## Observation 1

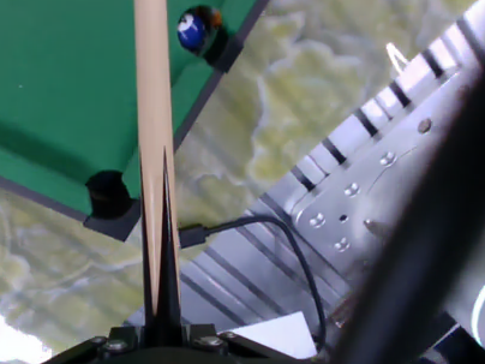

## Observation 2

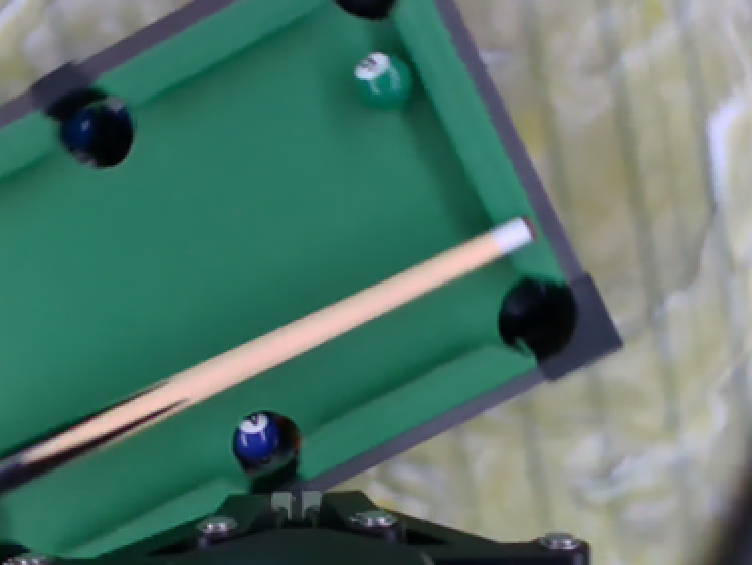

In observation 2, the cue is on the left.
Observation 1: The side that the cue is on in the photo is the left.
